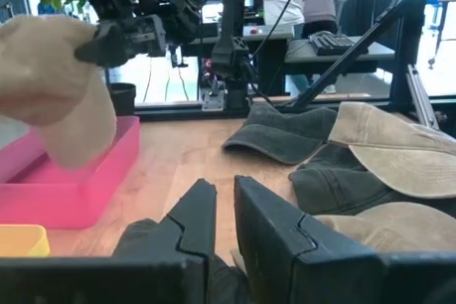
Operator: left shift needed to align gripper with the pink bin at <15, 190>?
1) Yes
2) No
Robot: 1
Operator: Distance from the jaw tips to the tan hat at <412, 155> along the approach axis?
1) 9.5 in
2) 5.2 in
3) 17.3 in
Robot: 1
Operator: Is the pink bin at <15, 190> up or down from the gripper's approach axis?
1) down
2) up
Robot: 1
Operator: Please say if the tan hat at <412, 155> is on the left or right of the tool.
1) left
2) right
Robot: 2
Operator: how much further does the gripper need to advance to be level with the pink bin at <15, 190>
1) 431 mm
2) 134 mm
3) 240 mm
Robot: 3
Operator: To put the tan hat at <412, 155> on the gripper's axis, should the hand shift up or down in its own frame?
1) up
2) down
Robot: 2
